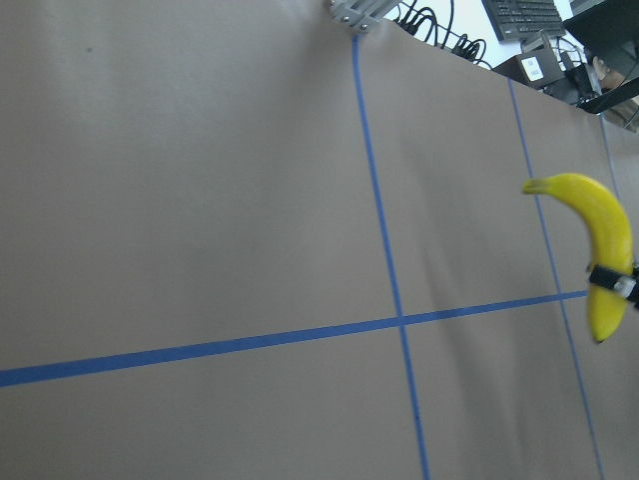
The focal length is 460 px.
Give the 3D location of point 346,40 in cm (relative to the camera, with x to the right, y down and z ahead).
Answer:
(3.4, -25.2, 58.1)

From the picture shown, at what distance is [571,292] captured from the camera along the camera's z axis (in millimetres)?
794

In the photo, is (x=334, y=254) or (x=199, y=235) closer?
(x=199, y=235)

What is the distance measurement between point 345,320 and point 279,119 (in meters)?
0.22

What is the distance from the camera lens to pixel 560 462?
649mm

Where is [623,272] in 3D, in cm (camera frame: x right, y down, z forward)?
(32.2, 3.2, 49.0)

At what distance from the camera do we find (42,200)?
327 millimetres

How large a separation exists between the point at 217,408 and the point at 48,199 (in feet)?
0.66

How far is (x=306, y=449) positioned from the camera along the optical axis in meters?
0.41

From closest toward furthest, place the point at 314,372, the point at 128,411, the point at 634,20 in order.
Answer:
the point at 128,411 → the point at 314,372 → the point at 634,20

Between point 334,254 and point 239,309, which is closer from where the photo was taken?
point 239,309

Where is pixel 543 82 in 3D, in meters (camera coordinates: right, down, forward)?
(0.504, -0.358, 1.041)

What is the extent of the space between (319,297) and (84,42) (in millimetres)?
299

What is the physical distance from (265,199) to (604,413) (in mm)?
694

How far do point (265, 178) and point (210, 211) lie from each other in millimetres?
72

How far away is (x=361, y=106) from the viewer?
1.868 ft

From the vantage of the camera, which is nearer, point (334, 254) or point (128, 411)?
point (128, 411)

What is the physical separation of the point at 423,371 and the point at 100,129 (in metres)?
0.41

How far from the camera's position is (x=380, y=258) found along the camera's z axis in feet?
1.72

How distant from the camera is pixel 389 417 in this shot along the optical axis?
476mm

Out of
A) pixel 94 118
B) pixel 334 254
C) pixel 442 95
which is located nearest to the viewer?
pixel 94 118

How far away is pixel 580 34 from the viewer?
3.359 ft

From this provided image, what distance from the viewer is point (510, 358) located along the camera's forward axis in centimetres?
63.5
